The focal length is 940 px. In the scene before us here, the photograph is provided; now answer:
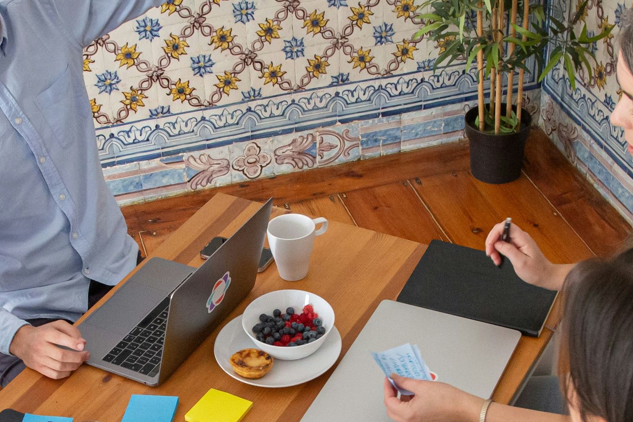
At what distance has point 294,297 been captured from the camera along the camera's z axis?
168cm

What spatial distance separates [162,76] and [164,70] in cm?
2

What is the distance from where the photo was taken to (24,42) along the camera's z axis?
203 centimetres

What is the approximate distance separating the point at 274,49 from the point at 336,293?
75.2 inches

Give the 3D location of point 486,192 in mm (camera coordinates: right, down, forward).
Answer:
(632, -66, 3608)

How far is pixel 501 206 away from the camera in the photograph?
3.52 m

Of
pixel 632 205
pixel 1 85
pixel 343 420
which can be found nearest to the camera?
pixel 343 420

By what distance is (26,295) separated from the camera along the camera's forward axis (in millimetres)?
2115

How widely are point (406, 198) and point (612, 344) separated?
2.59 meters

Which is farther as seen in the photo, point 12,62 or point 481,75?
point 481,75

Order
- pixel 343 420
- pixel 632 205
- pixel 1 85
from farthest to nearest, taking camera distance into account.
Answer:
pixel 632 205 > pixel 1 85 > pixel 343 420

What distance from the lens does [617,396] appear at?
3.25 feet

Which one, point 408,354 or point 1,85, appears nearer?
point 408,354

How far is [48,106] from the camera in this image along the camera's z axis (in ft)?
6.79

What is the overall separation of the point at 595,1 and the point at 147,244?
179 centimetres

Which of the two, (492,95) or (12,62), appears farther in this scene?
(492,95)

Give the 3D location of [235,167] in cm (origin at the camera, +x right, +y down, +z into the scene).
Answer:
(-32, -17, 368)

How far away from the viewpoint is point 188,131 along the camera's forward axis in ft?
11.6

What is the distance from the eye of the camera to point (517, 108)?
3.55 meters

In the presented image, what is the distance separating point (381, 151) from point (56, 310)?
1985 mm

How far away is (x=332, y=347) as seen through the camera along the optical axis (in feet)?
5.22

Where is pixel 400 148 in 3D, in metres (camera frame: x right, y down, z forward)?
(0.33, -0.25, 3.88)

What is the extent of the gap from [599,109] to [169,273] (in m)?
2.17
